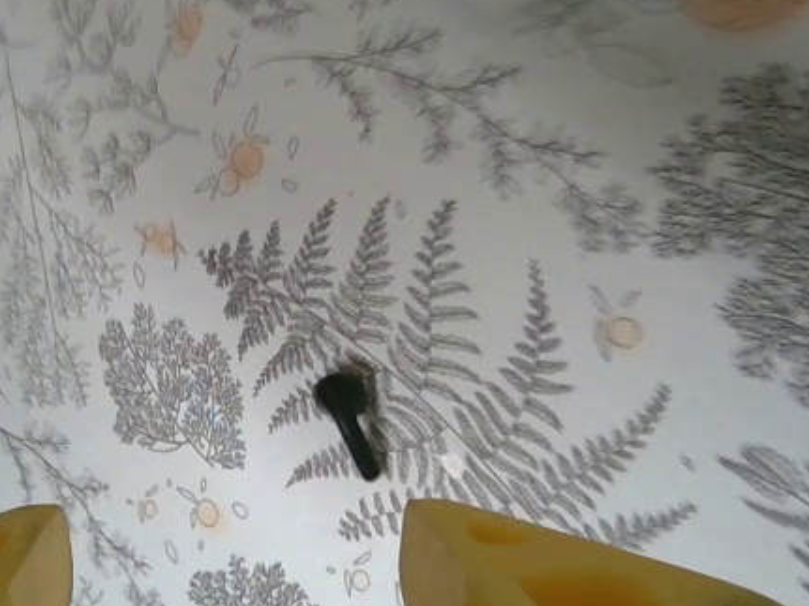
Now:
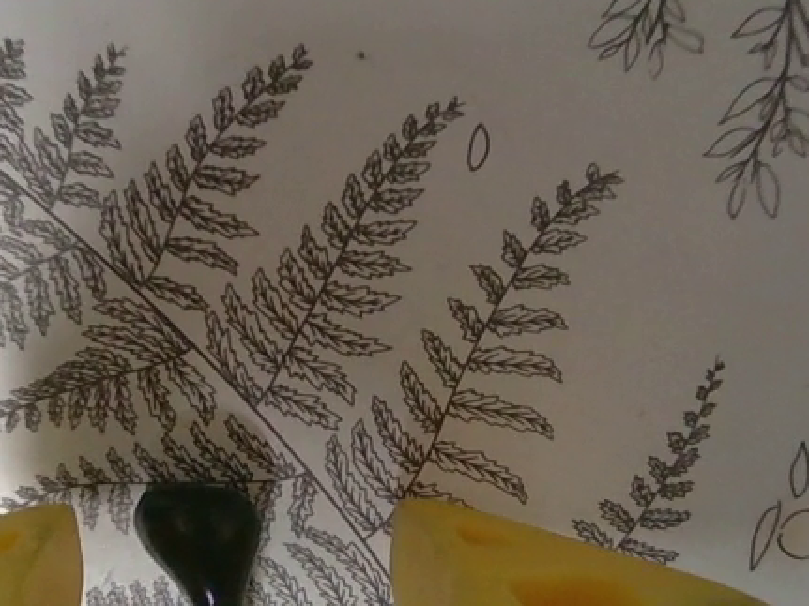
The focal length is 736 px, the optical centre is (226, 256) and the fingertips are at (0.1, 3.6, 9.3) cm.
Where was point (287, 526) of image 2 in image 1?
[384, 397]
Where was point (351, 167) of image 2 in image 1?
[359, 233]
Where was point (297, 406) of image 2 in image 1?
[370, 336]
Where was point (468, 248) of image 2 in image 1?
[411, 248]
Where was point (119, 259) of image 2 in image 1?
[292, 295]
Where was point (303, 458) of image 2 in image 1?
[380, 361]
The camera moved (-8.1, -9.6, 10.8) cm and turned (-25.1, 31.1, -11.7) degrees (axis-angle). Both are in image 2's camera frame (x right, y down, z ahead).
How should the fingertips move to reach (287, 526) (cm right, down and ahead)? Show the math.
Same point in image 1: (384, 397)
Lens distortion: small
Corrected for the turn = (384, 397) rotated by (25.1, -31.1, 11.7) degrees = (-30, 48)
Parallax in y = 48 - 526 = -478 px
Pixels from centre = 48 - 256 = -208 px
Depth = (focal length * move down - pixels from centre * move ahead) / parallax = (736 * (-9.6) - (-208) * 10.8) / (-478) = (-7065.6 - (-2246.4)) / (-478) = -4819.2 / (-478) = 10.1 cm
Right of the camera = (x - centre x) * depth / focal length = (287 - 226) * 10.1 / 736 = 0.8 cm
Down from the camera = (y - centre y) * depth / focal length = (526 - 256) * 10.1 / 736 = 3.7 cm
Offset = (right, down, depth) - fingertips = (0.8, 3.7, 10.1) - (0.1, 3.6, 9.3) = (0.7, 0.1, 0.8) cm
Would the fingertips close on that exact spot? maybe
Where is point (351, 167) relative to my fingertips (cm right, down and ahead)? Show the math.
Same point in image 1: (359, 233)
Lens distortion: small
Corrected for the turn = (359, 233) rotated by (25.1, -31.1, 11.7) degrees = (-26, -148)
Parallax in x = -26 - 351 = -377 px
Pixels from centre = -26 - 226 = -252 px
Depth = (focal length * move right - pixels from centre * move ahead) / parallax = (736 * (-8.1) - (-252) * 10.8) / (-377) = (-5961.6 - (-2721.6)) / (-377) = -3240 / (-377) = 8.6 cm
Right of the camera = (x - centre x) * depth / focal length = (351 - 226) * 8.6 / 736 = 1.5 cm
Down from the camera = (y - centre y) * depth / focal length = (167 - 256) * 8.6 / 736 = -1.0 cm
Offset = (right, down, depth) - fingertips = (1.5, -1.0, 8.6) - (0.1, 3.6, 9.3) = (1.4, -4.6, -0.7) cm
Would the fingertips close on that exact spot? no
